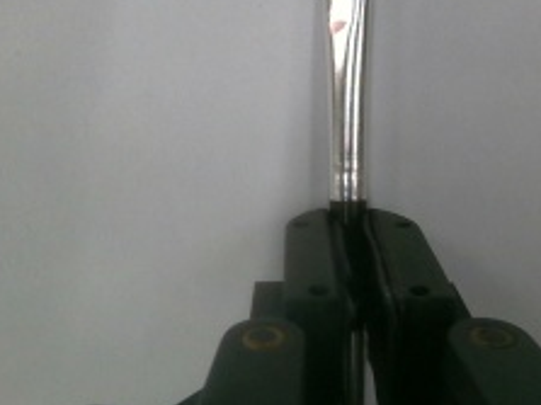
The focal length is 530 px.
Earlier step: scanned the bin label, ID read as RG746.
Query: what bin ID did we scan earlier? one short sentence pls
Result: The bin ID scanned earlier was RG746.
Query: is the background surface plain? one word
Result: Yes
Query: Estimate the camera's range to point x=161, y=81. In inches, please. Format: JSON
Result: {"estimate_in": 4}
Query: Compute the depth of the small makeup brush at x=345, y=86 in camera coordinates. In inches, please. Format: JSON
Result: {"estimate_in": 4}
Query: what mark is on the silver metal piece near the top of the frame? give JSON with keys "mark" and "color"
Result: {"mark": "small spot", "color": "reddish pink"}
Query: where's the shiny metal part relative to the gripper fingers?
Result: just above the fingertips
